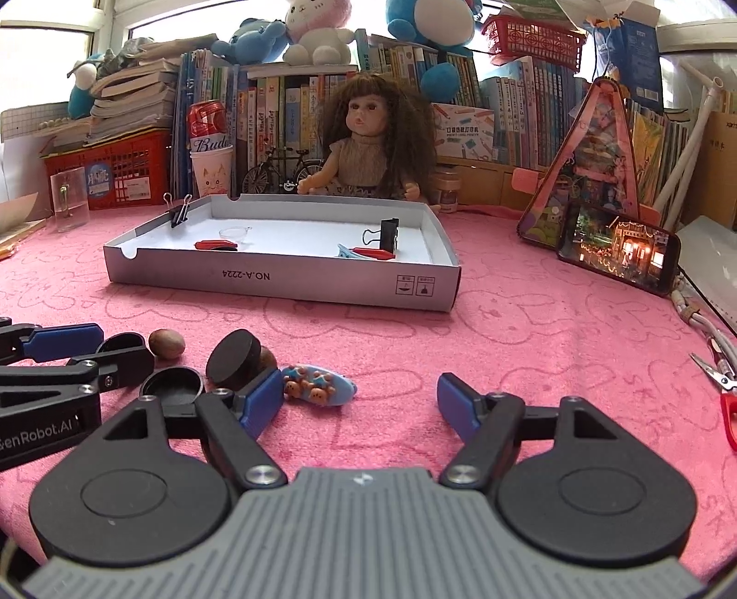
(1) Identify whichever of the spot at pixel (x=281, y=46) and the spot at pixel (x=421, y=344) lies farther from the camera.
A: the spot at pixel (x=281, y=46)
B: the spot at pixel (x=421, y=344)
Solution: A
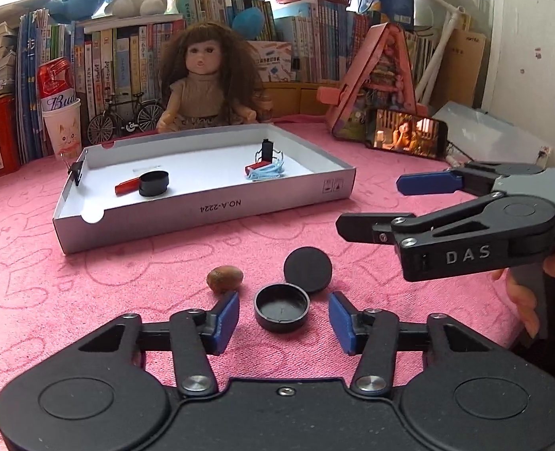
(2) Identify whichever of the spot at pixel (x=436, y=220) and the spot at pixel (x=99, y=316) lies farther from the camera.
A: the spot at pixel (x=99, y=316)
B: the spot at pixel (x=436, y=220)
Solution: A
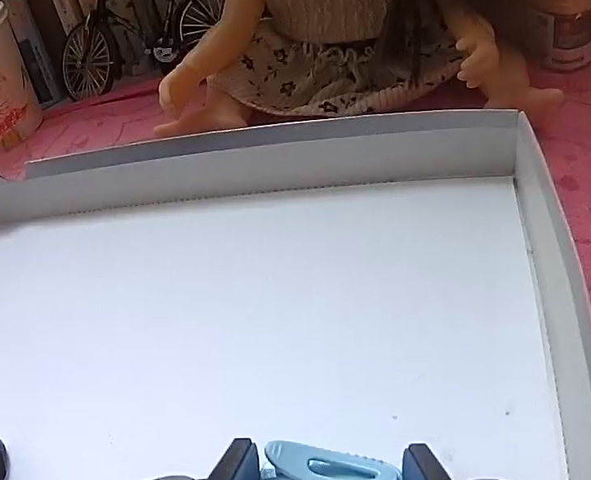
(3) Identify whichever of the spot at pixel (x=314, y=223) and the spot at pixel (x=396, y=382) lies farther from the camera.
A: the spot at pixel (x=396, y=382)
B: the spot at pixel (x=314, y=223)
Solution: B
